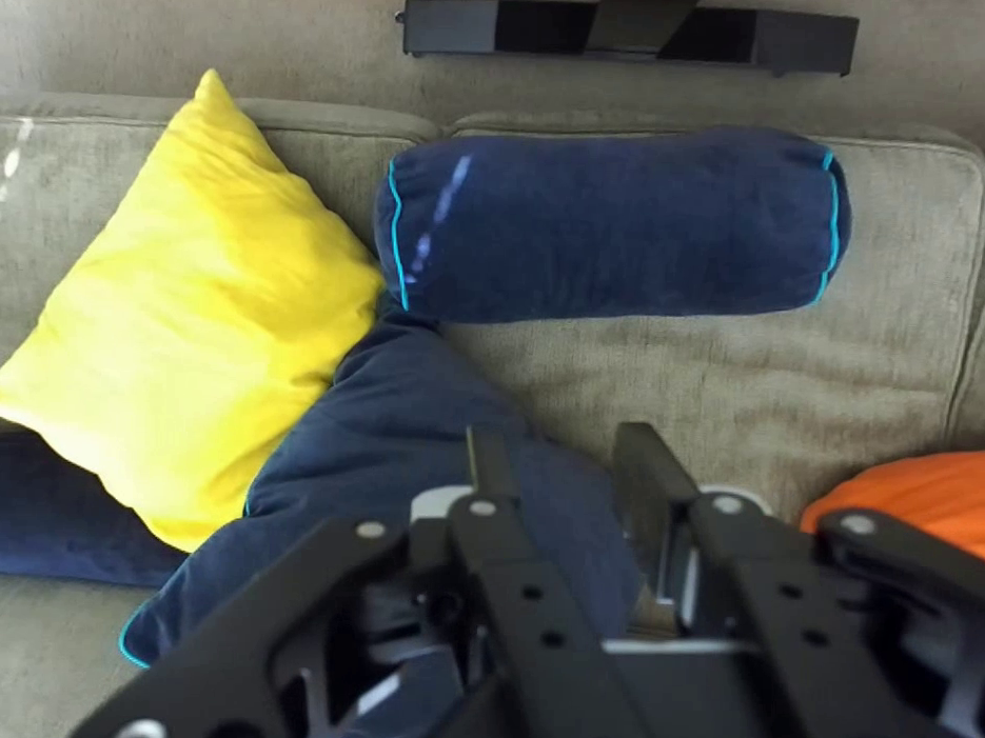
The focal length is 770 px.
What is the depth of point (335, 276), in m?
0.761
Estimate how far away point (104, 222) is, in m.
0.867
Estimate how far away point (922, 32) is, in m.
1.099
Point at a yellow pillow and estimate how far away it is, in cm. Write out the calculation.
Position in the image: (205, 316)
Endpoints: (94, 470), (305, 181)
Span in the image = √((305 − 94)² + (470 − 181)²) = 358 px
Real span ≈ 36.3 cm
Distance = focal length × real span / span in the image = 770 × 36.3 / 358 = 78.1 cm
